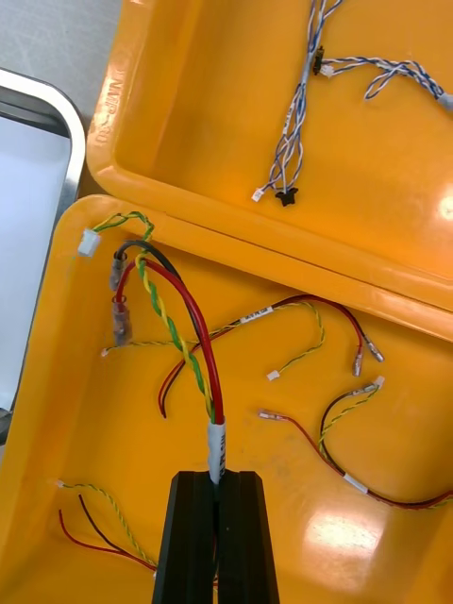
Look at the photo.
Input: Is the spot at 29,249 nearer to the point the photo was taken from than the spot at 103,107?
Output: no
Input: For this image, is the camera closer to the spot at 284,590 or not, when compared with the spot at 297,169?
Output: no
Input: does the camera sit more than 62 cm from the spot at 47,489
Output: no
Input: In the actual world, the spot at 403,379 is how far from the spot at 103,107?
Output: roughly 26 cm
Input: Guess how far the spot at 403,379 is from the lens.
Output: roughly 27 cm
